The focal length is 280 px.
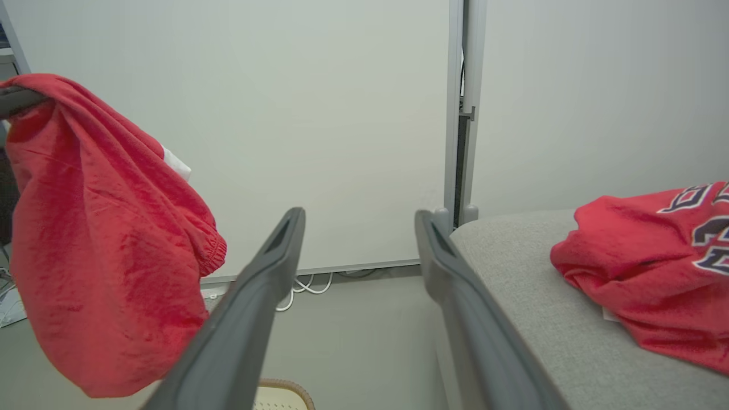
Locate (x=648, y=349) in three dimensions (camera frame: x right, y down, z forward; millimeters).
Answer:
(240, 123, 217)

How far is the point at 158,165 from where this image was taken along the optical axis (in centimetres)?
21.0

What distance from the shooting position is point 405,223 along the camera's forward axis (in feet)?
2.559

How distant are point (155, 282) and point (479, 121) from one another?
0.690 metres

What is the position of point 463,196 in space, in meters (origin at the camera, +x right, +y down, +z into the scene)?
(0.273, -0.016, 0.753)

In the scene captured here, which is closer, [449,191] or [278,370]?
[278,370]

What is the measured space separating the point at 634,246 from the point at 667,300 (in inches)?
1.93

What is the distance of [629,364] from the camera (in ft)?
0.701

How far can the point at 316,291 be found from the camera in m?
0.856

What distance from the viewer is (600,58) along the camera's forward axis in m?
0.601

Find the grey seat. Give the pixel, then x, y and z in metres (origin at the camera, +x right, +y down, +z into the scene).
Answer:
(529, 296), at (0.187, 0.105, 0.306)

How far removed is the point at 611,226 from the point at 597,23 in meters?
0.579

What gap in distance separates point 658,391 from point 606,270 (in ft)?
0.327

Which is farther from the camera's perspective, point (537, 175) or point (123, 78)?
point (537, 175)

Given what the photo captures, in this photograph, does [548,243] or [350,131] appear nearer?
[548,243]

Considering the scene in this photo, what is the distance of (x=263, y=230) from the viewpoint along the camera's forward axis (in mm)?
773

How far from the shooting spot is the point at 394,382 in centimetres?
58.5

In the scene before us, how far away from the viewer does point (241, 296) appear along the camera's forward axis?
0.225 ft
